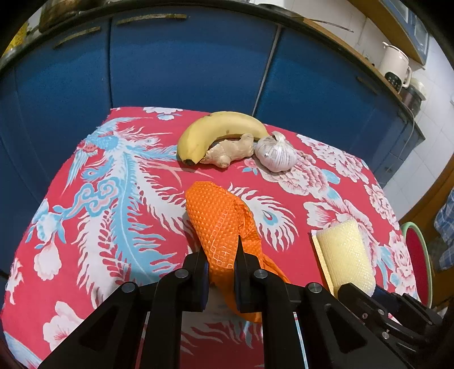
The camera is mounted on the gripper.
Q1. What width must the gripper clear to close on the ginger root? I need it in m. Format: JSON
A1. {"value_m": 0.027}

Q2. Of the two, the red flowered tablecloth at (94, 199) and the garlic bulb, which one is farther back? Format: JSON
A2. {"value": "garlic bulb"}

Q3. Which is closer to the camera if you compare the crumpled orange plastic bag and the banana? Format: JSON
A3. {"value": "crumpled orange plastic bag"}

Q4. If I'm looking through this camera, how far away is the ginger root? I need it in m. Format: JSON
A4. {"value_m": 0.198}

